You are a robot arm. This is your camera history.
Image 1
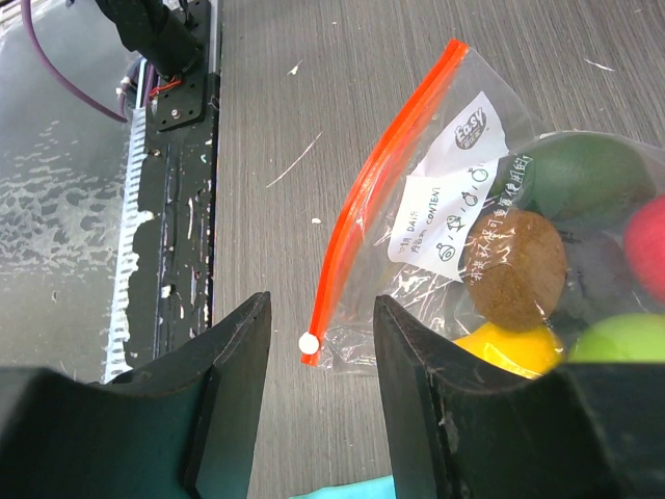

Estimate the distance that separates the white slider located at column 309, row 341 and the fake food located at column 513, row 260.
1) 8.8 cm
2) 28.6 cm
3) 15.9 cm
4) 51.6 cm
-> 3) 15.9 cm
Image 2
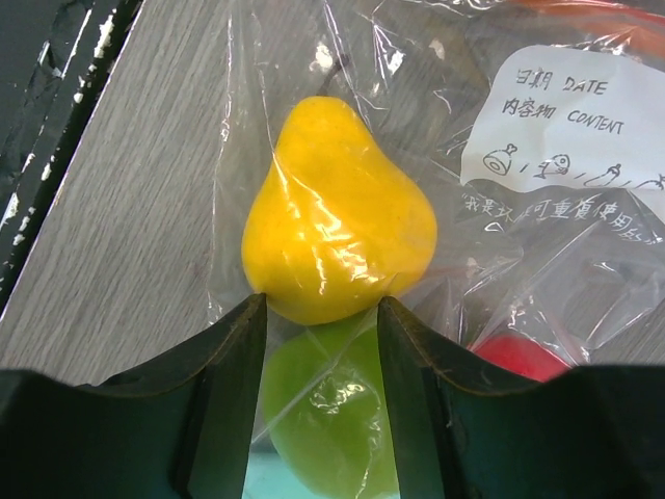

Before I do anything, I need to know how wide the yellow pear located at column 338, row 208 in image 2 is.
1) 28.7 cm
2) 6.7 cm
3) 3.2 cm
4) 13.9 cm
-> 2) 6.7 cm
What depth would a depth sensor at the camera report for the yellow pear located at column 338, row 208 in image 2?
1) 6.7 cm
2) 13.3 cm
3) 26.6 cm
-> 2) 13.3 cm
